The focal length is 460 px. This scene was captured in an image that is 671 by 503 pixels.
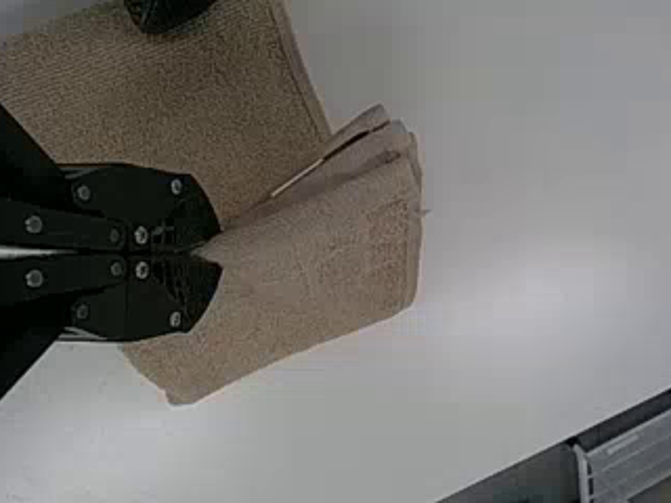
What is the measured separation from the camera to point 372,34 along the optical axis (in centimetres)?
28.8

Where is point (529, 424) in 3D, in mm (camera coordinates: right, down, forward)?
(195, 174, 442)

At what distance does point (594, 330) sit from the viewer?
0.423m

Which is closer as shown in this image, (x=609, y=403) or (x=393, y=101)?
(x=393, y=101)

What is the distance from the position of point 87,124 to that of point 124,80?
3.2cm

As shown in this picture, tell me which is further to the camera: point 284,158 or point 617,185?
point 617,185

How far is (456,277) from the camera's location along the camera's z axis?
1.192 ft

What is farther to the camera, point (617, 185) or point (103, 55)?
point (617, 185)

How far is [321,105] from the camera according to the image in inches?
11.50

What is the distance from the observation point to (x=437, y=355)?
1.261ft

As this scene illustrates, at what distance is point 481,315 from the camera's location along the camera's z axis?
1.254 feet

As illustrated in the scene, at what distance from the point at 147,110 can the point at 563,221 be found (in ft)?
1.056

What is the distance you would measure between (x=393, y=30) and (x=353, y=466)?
1.153ft

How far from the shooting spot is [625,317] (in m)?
0.428

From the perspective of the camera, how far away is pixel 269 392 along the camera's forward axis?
1.168 ft

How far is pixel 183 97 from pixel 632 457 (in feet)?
6.959

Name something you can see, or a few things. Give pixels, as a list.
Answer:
- towel (311, 273)

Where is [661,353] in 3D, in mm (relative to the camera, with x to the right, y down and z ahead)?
(351, 110, 459)
